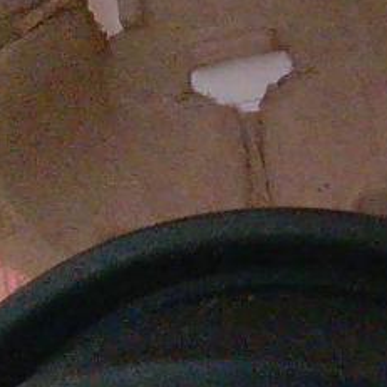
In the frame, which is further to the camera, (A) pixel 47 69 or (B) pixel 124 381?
(A) pixel 47 69

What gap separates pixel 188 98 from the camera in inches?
5.85

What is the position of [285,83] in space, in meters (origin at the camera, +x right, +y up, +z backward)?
(0.020, 0.024, -0.142)

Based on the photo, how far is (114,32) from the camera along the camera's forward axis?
0.146 m

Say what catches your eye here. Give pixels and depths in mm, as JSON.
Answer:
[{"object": "takeout coffee cup", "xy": [279, 317], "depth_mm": 61}]

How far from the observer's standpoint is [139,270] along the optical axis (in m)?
0.065

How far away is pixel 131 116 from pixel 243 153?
2.6cm

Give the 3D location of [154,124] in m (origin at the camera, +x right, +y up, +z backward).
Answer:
(-0.008, 0.015, -0.149)

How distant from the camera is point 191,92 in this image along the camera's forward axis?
0.148 metres

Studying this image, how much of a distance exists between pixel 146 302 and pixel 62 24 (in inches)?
3.35

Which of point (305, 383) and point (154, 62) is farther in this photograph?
point (154, 62)

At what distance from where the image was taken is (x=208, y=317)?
0.206 feet

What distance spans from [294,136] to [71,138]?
4.7 centimetres

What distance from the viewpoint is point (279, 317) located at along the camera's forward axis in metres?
0.061

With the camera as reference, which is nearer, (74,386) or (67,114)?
(74,386)

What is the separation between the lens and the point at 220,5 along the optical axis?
0.463ft

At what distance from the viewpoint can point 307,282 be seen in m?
0.064
